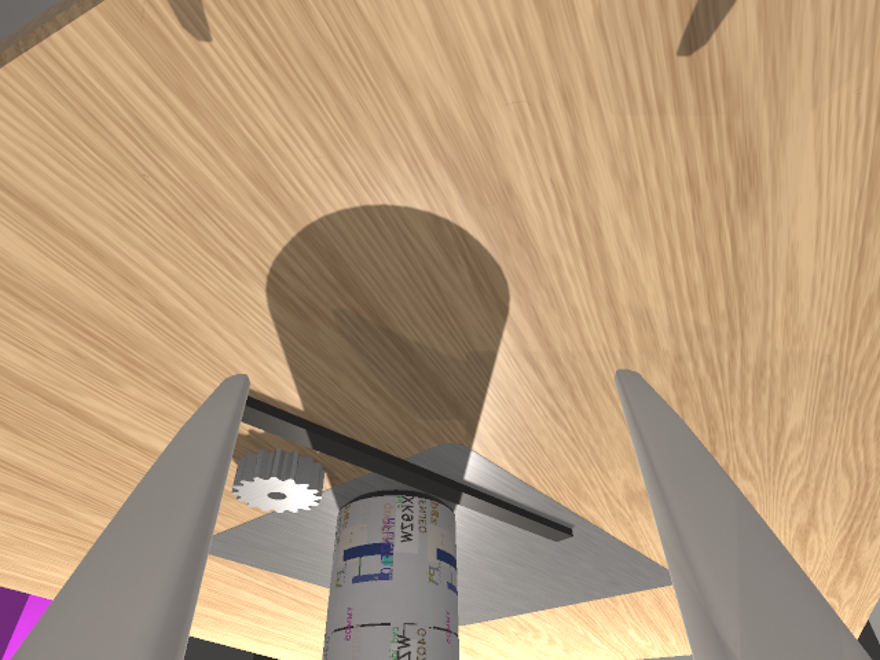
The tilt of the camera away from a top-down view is 50°.
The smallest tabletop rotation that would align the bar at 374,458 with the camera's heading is 46°.
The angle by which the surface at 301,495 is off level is 1°.
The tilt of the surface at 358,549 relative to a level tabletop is 90°.
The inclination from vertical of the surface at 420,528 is 0°.
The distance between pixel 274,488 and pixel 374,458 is 5 centimeters.
